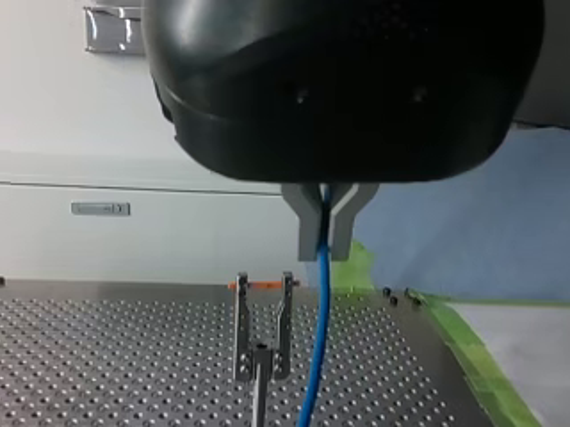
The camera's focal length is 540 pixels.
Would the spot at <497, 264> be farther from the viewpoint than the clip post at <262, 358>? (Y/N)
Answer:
Y
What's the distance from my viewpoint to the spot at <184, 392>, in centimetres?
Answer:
46.9 centimetres
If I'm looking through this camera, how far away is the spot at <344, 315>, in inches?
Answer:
25.4 inches
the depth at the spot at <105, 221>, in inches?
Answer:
44.8 inches
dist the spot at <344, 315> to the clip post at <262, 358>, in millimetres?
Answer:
354 millimetres
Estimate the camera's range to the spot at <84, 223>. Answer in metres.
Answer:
1.134 metres
